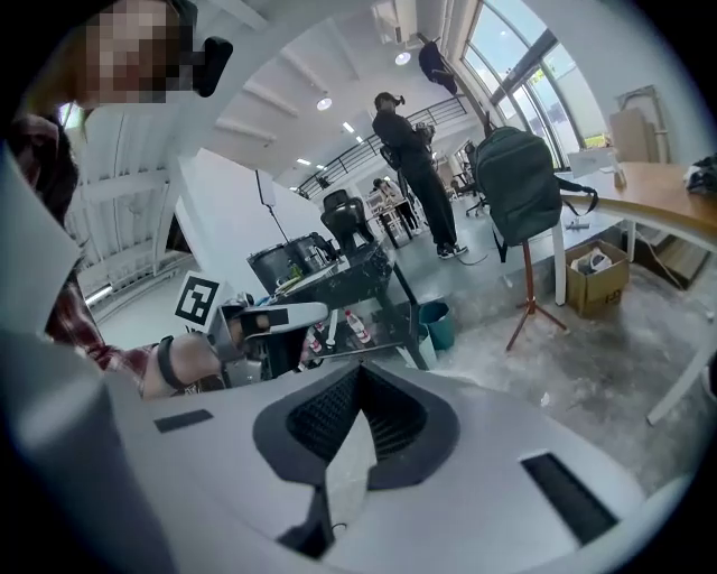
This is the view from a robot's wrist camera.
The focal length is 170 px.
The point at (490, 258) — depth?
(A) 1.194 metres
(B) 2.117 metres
(A) 1.194 metres
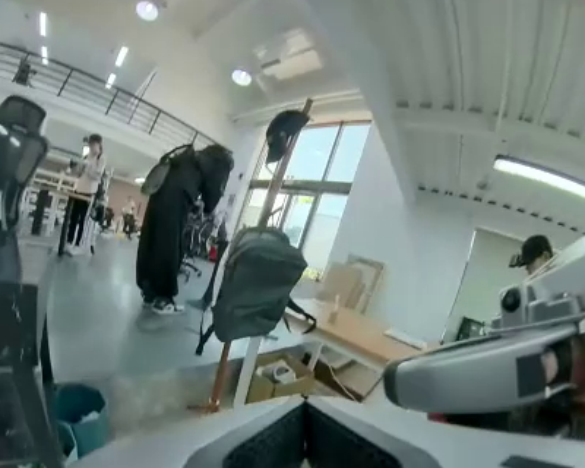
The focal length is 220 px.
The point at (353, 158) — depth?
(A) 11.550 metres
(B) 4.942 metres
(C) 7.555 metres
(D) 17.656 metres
(B) 4.942 metres
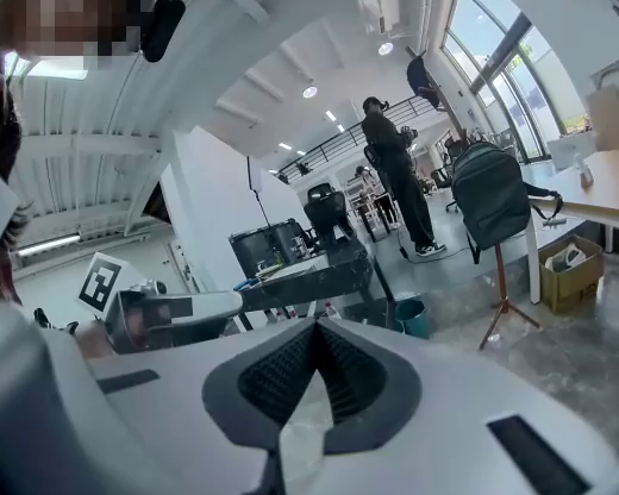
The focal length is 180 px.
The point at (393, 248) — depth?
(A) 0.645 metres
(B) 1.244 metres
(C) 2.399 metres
(C) 2.399 metres
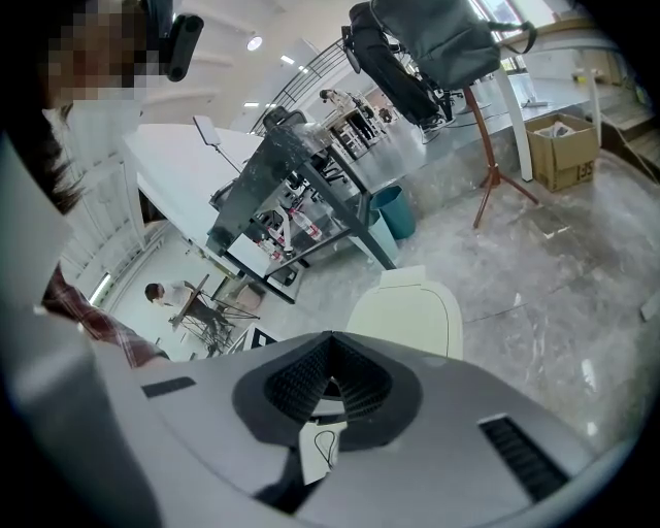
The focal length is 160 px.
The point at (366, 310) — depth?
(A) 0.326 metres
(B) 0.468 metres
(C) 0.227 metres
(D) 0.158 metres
(A) 0.326 metres
